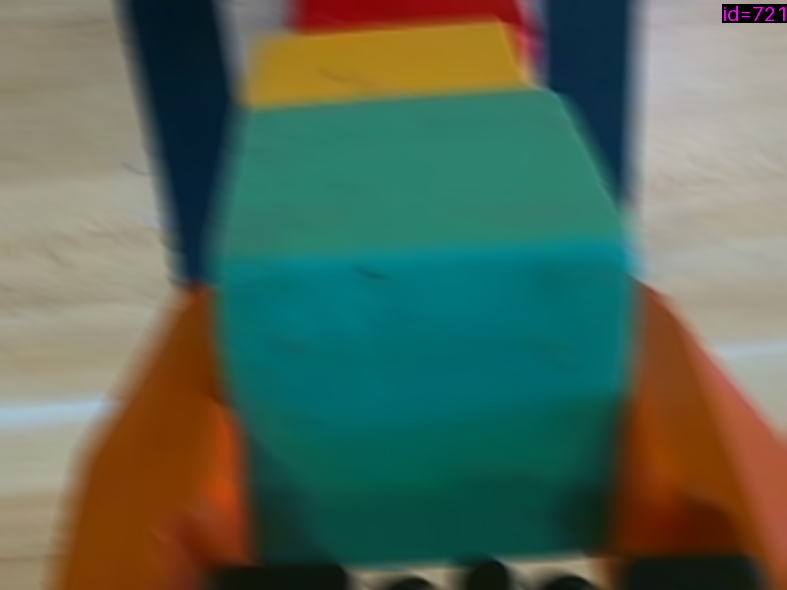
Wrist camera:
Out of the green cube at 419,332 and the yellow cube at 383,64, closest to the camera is the green cube.
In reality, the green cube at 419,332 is 4.1 cm wide.
